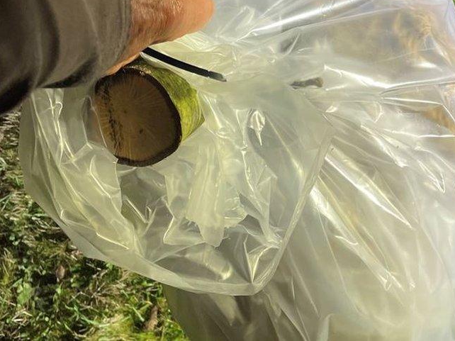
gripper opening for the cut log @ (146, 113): 0.092 meters
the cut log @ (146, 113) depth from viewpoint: 0.779 meters
